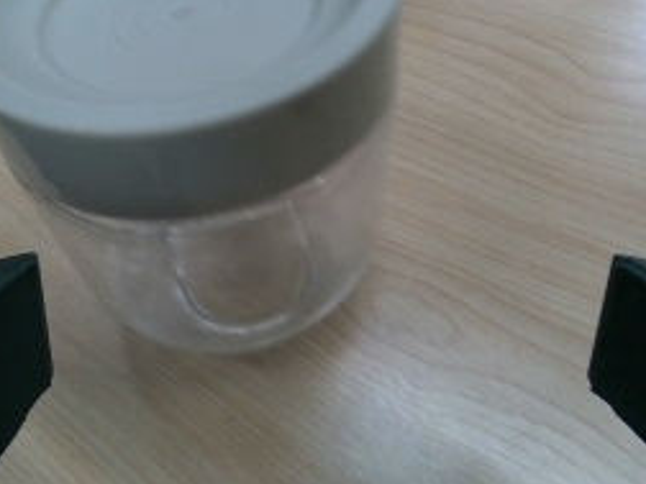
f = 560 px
What distance is the jar seen at column 206, row 152 from the camera at? Roughly is fine. Don't use digits.
=> Eight centimetres.
Work out how far the surface at column 155, row 311 is from the camera's viewpoint. Roughly is fine. Don't use digits.
=> Fourteen centimetres.
In three-dimensional space, how far apart are the surface at column 398, row 183 and the surface at column 562, row 247? Roughly is fine. Don't use digits.
=> Five centimetres.
